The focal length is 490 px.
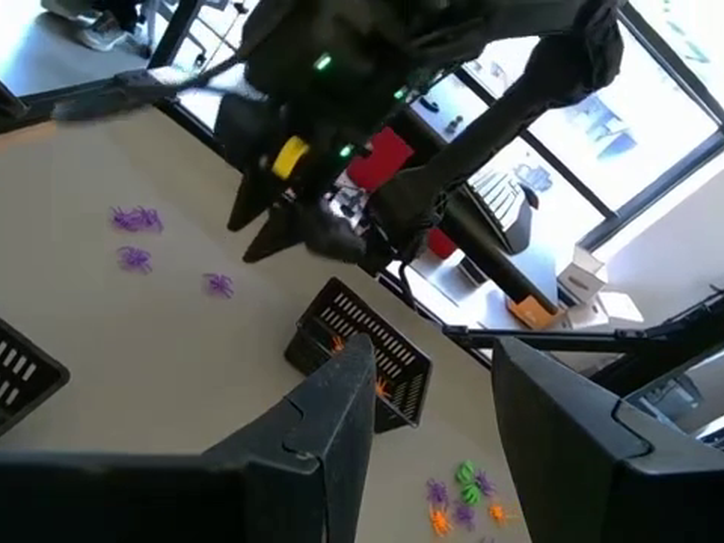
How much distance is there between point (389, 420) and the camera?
1.543 ft

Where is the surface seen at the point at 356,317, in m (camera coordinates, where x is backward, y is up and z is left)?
(-0.552, -0.052, 0.006)

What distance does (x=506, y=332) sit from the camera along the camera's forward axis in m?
0.647

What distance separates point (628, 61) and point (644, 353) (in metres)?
3.025

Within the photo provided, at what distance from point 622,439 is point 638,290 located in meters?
3.629

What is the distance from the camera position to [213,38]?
285.9 centimetres

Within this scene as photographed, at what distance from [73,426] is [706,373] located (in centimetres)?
347.7

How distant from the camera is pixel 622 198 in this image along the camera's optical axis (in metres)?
3.284

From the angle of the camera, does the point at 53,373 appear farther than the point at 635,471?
Yes

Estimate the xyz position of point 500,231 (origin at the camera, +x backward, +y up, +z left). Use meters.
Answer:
(-0.999, 0.082, -0.284)

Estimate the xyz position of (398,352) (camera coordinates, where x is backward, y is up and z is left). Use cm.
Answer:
(-55.3, -9.2, -4.2)

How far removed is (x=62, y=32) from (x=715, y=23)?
3407mm

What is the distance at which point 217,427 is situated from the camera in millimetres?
390

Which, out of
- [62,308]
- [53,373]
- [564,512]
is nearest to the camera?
[564,512]

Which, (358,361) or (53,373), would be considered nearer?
(358,361)

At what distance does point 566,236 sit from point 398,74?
3472 mm

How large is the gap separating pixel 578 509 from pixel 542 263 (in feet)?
3.659

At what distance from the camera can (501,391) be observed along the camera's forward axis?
9.5cm

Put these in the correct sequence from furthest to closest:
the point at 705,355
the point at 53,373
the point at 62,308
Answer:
the point at 705,355 > the point at 62,308 > the point at 53,373

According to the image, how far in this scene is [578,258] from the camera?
3.174 metres

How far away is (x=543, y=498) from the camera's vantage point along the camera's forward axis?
76mm

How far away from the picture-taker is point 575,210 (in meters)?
3.383

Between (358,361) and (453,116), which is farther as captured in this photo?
(453,116)
